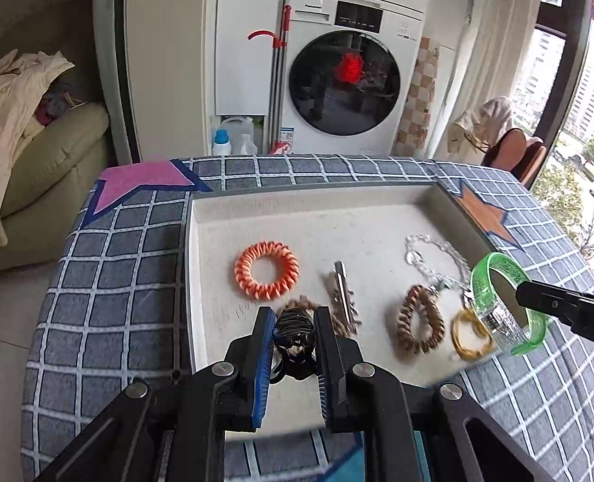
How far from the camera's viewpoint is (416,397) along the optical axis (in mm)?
67

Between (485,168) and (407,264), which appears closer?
(407,264)

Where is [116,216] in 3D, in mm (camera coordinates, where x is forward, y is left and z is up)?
(276, 205, 29)

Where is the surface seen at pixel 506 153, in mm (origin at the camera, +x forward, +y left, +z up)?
(741, -717, 300)

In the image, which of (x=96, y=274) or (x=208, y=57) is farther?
(x=208, y=57)

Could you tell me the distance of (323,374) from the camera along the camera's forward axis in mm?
78

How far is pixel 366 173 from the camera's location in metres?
0.376

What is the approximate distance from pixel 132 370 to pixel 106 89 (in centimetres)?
97.0

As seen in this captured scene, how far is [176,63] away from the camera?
69.4cm

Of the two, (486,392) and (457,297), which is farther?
(457,297)

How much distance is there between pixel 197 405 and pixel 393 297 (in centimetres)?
20.5

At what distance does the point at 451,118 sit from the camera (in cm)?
105.2

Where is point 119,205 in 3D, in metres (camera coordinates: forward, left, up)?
(0.288, 0.210, 0.042)

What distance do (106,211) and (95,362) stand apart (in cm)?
18.6

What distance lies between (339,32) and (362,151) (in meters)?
0.596

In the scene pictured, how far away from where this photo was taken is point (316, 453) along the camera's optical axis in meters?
0.143

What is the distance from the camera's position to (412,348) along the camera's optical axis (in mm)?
194

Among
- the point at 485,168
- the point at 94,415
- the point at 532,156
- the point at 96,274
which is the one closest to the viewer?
the point at 94,415

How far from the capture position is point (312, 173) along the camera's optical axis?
36.0cm

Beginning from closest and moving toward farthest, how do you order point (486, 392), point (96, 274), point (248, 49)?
point (486, 392)
point (96, 274)
point (248, 49)

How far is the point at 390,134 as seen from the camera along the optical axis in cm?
127.3

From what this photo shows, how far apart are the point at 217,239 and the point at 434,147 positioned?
150.4cm

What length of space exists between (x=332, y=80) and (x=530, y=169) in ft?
2.847
